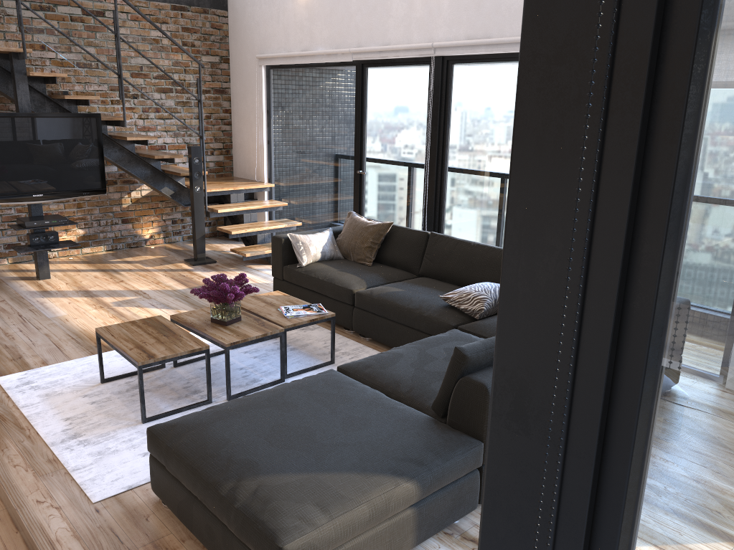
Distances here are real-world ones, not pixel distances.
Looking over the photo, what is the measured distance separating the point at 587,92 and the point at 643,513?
43 cm

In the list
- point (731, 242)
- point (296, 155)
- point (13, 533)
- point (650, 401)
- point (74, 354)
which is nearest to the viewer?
point (731, 242)

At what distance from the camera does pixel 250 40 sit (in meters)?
7.23

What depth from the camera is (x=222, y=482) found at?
225 cm

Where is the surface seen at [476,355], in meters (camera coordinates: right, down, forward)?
(0.46, 0.34, 2.65)

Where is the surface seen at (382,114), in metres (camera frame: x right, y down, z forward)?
(0.14, -1.50, 5.98)

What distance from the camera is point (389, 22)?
221 inches

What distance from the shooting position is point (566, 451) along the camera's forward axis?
2.21 ft

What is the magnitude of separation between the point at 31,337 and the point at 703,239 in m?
4.81

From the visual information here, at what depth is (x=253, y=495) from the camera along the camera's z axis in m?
2.17

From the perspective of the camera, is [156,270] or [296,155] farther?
[296,155]

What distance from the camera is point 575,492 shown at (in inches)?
26.6

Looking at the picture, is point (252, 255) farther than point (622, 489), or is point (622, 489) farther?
point (252, 255)

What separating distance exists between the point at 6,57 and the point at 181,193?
2.08 m

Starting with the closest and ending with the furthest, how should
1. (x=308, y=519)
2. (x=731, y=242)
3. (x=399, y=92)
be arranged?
(x=731, y=242) < (x=308, y=519) < (x=399, y=92)

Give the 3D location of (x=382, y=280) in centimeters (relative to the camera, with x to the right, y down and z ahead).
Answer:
(12, 4, 489)

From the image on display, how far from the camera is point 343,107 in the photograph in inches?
250

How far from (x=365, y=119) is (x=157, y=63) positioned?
2050mm

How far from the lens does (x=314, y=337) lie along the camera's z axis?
4642mm

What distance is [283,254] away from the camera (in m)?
5.25

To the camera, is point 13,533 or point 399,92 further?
point 399,92

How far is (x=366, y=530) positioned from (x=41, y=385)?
2480 millimetres

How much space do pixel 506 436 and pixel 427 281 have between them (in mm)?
4117
